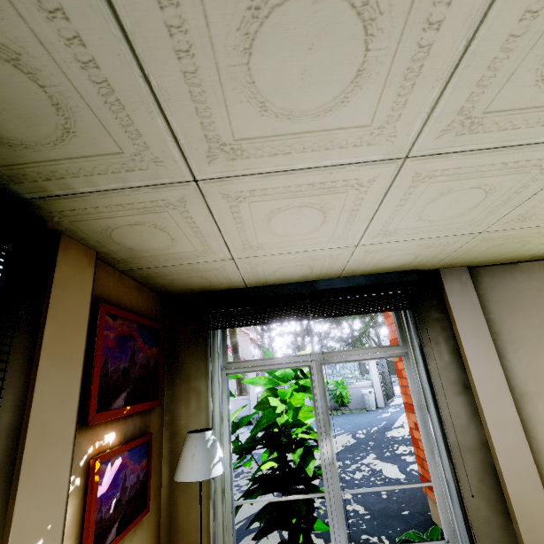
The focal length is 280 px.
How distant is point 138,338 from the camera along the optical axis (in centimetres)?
240

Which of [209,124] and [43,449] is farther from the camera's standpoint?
[43,449]

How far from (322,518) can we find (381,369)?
42.8 ft

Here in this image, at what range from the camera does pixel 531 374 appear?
275 cm

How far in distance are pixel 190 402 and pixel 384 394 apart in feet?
50.9

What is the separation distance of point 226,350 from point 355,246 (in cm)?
172

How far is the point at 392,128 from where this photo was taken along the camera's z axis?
1.16 m

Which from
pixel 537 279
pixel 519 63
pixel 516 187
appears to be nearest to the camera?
pixel 519 63

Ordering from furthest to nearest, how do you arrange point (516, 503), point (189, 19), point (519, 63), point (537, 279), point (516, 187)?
1. point (537, 279)
2. point (516, 503)
3. point (516, 187)
4. point (519, 63)
5. point (189, 19)

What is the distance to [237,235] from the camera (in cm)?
191

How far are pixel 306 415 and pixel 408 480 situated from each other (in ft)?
13.5

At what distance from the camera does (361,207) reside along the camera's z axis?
1.72 metres

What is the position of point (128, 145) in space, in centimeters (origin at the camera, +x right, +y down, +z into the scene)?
(-56, -50, 112)

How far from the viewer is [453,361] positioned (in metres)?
2.83

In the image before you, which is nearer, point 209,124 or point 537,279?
point 209,124

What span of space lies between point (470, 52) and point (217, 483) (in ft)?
10.8

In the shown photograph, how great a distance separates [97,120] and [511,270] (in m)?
3.90

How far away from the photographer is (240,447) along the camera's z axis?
133 inches

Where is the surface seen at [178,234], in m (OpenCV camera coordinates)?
(-0.60, -0.24, 1.82)

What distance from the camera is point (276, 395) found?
4.55 m

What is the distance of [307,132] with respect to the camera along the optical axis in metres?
1.14

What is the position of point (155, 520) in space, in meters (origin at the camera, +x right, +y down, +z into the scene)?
(-1.00, 2.13, 2.44)

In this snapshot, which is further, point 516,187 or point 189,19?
point 516,187
